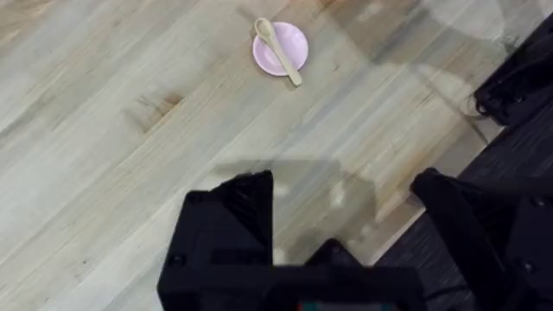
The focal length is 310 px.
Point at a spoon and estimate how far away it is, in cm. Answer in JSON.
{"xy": [263, 26], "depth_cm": 45.1}
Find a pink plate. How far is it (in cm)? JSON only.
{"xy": [290, 37], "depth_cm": 45.5}
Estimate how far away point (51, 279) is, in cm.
42.1
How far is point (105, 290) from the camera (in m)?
0.424
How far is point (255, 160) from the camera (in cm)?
44.7
